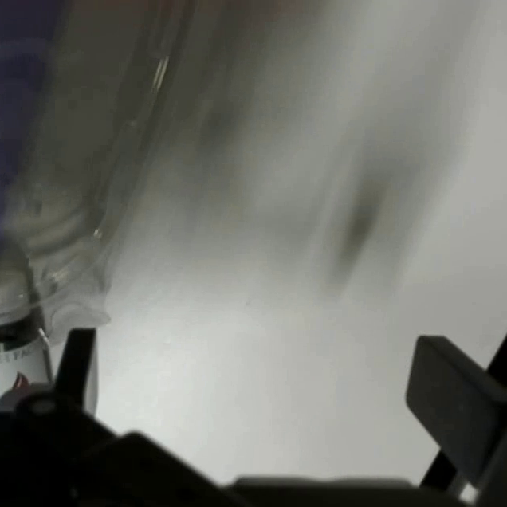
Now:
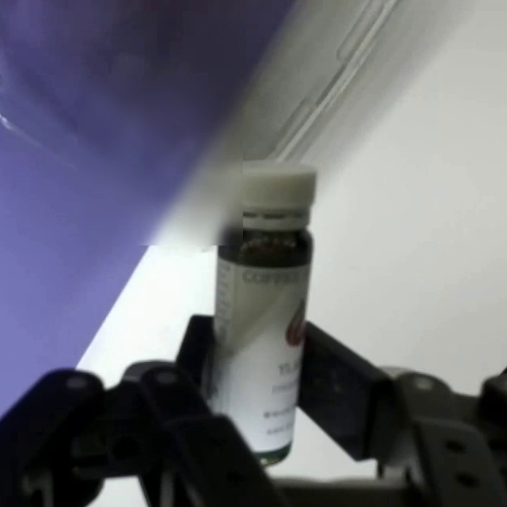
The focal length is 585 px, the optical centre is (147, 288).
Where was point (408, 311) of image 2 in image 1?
[341, 342]
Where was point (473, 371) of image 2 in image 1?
hidden
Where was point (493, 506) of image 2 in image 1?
on the gripper
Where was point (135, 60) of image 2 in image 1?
out of view
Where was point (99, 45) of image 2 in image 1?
out of view
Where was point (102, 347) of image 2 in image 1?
out of view
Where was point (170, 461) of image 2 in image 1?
on the gripper
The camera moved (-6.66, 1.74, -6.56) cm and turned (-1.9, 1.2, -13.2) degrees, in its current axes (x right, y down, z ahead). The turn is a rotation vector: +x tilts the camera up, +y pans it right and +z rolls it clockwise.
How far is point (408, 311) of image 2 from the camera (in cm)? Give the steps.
Same point in image 1: (341, 342)
Lens distortion: small
Corrected for the turn = (341, 342) rotated by (1.9, -1.2, 13.2) degrees = (312, 363)
Shift in x = 312 - 408 = -96 px
Pixels from centre = 312 - 147 = 165 px
Depth = (focal length * move right - pixels from centre * move ahead) / shift = (585 * (-6.66) - 165 * (-6.56)) / (-96) = (-3896.1 - (-1082.4)) / (-96) = -2813.7 / (-96) = 29.3 cm
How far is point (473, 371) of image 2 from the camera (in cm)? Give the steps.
Same point in image 1: hidden, so can't triangulate
Estimated depth ≈ 30.3 cm
